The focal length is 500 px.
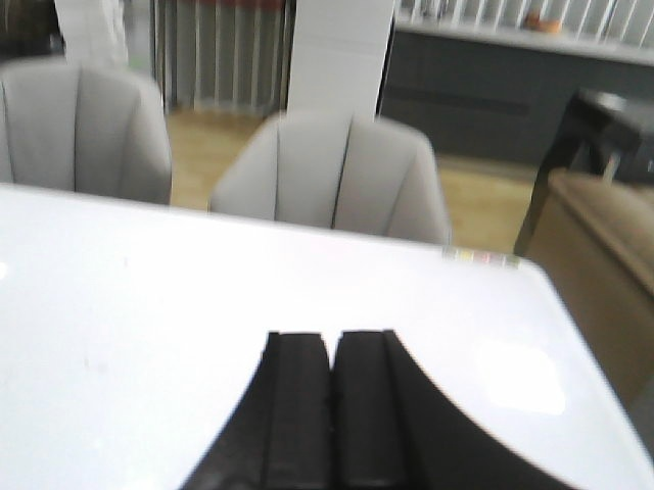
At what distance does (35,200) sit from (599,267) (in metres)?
1.298

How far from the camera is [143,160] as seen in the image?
111.3 cm

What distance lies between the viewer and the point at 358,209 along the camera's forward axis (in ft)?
3.519

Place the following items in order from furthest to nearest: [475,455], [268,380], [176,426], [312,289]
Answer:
[312,289]
[176,426]
[268,380]
[475,455]

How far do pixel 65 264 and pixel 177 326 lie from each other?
217mm

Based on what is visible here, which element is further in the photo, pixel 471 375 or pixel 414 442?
pixel 471 375

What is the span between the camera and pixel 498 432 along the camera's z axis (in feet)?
1.872

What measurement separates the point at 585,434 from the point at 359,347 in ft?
1.970

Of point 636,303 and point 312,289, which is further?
point 636,303

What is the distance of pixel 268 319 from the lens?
69.2 centimetres

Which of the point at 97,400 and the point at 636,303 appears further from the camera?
the point at 636,303

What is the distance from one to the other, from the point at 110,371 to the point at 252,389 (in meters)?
0.557

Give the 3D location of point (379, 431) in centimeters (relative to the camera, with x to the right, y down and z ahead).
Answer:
(0.9, 3.2, 8.2)

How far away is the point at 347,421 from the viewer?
0.084 metres

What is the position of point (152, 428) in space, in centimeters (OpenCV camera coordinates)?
(-17.4, 19.8, 51.5)

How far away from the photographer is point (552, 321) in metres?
0.773

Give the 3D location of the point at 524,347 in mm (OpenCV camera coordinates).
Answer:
(281, 160, 708)

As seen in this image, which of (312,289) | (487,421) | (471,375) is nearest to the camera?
(487,421)

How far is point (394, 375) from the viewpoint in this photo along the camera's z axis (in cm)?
9.2

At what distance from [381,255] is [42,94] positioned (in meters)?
0.856

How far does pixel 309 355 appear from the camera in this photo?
0.329 feet

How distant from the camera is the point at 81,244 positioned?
2.598 feet

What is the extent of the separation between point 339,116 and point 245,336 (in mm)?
591
